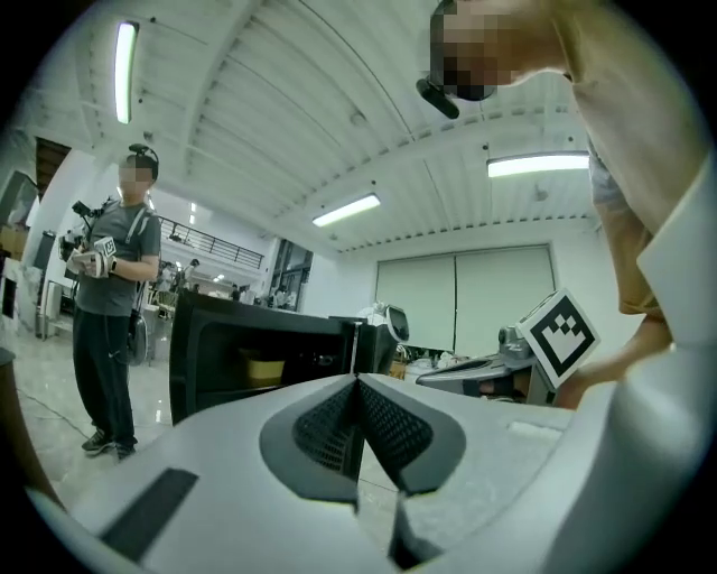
Is it the surface at (x=420, y=259) or the surface at (x=455, y=294) that's closer to the camera? the surface at (x=455, y=294)
Is it the surface at (x=456, y=317) or the surface at (x=307, y=183) that's closer to the camera? the surface at (x=307, y=183)
Is it the surface at (x=259, y=165) or the surface at (x=464, y=225) that's closer to the camera? the surface at (x=259, y=165)
What depth does the camera see the surface at (x=407, y=175) at? 6.3 feet
